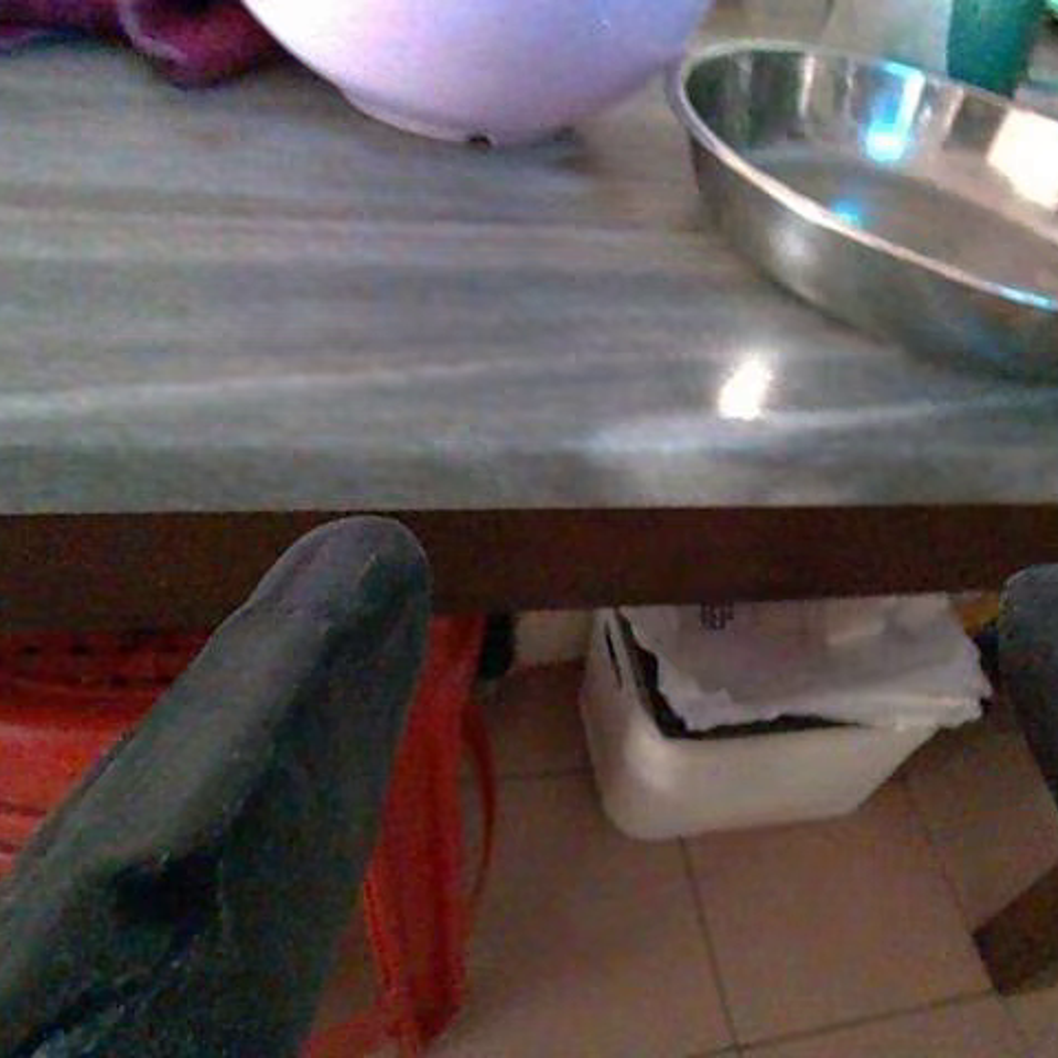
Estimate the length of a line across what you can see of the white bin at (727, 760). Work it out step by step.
Actual size ≈ 30.1 cm
Edges: (583, 710), (856, 806)
Apparent size = √((856 - 583)² + (806 - 710)²) = 289 px
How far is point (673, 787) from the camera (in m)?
0.797
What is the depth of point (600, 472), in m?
0.173
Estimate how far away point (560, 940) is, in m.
0.795
